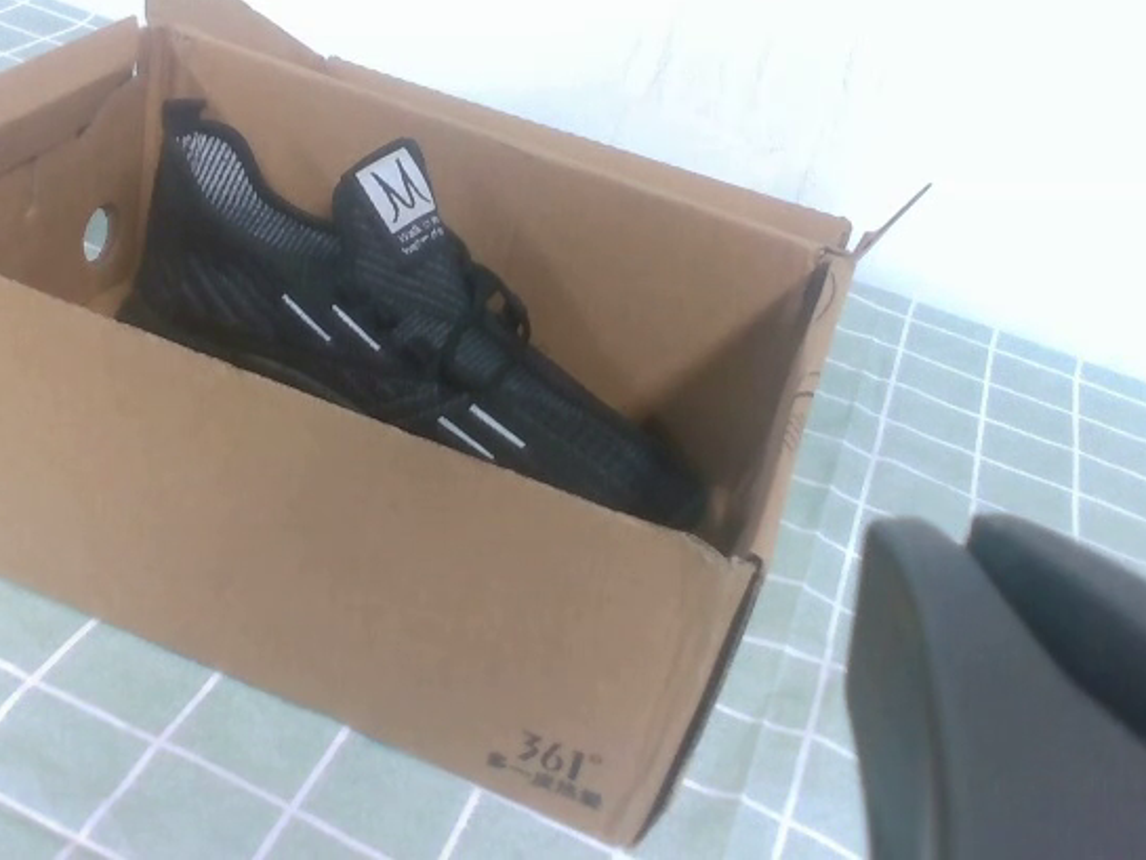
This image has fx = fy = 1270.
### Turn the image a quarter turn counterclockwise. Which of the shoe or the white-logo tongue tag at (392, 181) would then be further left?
The white-logo tongue tag.

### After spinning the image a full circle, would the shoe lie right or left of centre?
Left.

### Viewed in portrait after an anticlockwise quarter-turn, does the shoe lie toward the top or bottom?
Bottom.

